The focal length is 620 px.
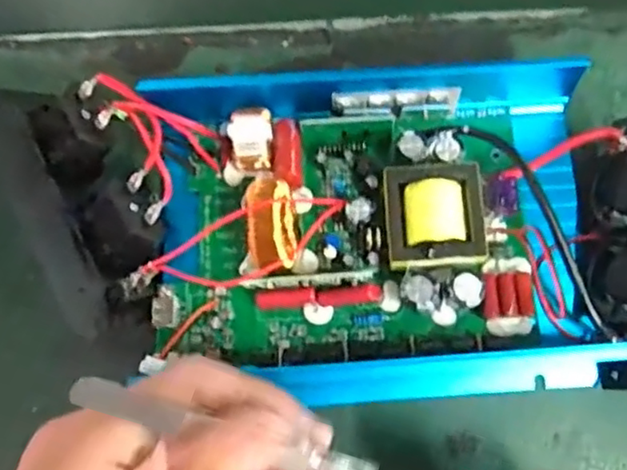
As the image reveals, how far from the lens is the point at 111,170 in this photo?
1.040 feet

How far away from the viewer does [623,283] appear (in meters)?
0.27

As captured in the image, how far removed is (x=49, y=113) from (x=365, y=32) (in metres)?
0.17

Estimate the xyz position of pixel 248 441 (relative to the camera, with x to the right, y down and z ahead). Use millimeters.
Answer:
(-20, 67, 208)

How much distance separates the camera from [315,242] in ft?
1.02

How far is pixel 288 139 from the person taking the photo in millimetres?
305

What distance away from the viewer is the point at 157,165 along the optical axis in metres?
0.30

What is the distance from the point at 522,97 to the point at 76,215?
234 millimetres

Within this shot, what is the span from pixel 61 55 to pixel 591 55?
30.2 cm

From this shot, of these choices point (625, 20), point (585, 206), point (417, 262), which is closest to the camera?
point (417, 262)

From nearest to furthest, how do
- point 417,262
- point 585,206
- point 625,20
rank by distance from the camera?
point 417,262, point 585,206, point 625,20

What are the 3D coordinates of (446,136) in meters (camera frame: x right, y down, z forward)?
(0.064, -0.048, 0.292)

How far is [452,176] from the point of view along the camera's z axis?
288 millimetres

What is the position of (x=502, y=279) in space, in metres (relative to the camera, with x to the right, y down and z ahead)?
(0.091, 0.021, 0.291)

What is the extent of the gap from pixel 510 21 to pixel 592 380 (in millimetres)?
206

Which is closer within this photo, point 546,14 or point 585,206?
point 585,206

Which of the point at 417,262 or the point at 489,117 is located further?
the point at 489,117

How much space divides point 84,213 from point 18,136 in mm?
57

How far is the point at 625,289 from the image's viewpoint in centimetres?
27.2

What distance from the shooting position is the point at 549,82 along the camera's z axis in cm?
31.0

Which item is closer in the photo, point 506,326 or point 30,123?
point 506,326

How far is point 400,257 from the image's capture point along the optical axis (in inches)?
11.05

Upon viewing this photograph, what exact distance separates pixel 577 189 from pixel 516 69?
70 millimetres
